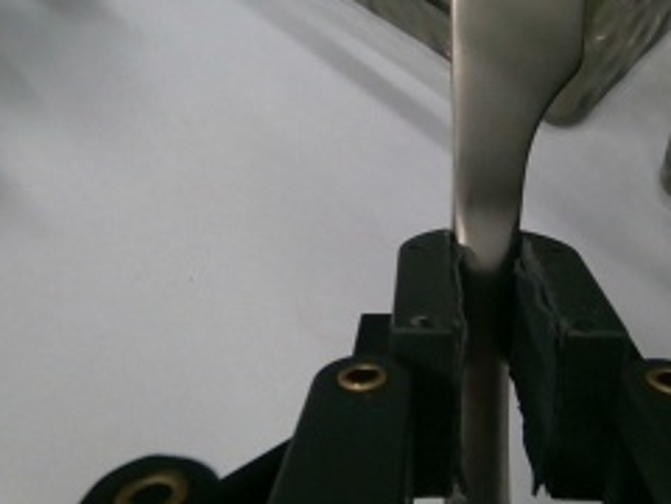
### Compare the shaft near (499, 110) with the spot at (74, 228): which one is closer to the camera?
the shaft near (499, 110)

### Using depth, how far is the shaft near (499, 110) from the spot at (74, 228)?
215 mm

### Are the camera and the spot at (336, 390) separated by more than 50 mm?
yes

